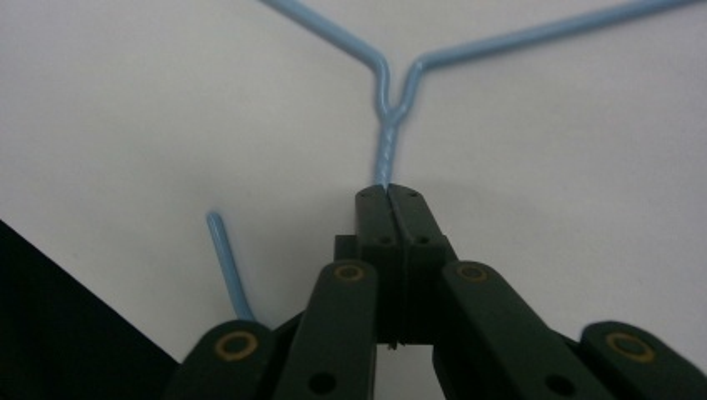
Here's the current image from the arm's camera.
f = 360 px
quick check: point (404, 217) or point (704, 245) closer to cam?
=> Point (404, 217)
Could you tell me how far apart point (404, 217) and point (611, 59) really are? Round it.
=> 10 centimeters
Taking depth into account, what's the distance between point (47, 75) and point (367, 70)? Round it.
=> 12 centimeters
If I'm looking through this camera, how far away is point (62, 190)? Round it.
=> 13 centimeters
